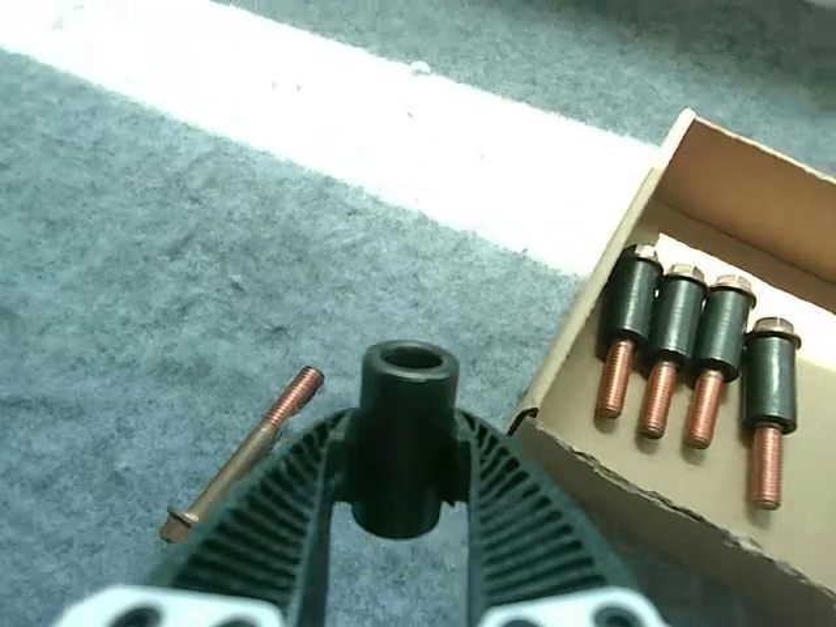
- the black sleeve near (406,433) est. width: 0.02 meters
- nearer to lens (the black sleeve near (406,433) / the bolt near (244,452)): the black sleeve
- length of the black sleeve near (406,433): 0.04 meters
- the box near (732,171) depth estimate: 0.25 meters
